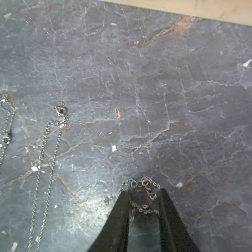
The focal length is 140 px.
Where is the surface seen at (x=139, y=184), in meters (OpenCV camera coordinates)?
(0.010, 0.039, 0.103)

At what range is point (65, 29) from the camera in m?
0.123

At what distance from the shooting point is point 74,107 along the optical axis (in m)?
0.118

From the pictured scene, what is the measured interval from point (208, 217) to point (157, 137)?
2.46 inches

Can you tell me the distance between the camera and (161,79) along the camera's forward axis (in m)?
0.104

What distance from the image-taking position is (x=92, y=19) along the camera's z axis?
0.389ft

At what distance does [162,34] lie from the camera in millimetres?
105

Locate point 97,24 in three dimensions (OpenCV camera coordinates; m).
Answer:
(-0.023, -0.077, 0.117)

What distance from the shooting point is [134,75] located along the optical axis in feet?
0.356

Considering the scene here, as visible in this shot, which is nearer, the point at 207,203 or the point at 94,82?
the point at 207,203

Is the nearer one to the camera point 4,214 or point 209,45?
point 209,45

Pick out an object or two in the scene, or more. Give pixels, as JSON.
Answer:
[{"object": "necklace", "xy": [142, 181]}]

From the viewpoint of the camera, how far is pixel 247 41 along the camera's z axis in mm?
92

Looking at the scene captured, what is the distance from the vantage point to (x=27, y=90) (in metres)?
0.127

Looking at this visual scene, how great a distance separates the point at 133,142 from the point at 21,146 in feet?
0.297

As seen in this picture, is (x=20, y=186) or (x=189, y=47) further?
(x=20, y=186)

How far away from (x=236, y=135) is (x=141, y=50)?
91 mm

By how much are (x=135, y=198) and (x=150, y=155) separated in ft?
0.100
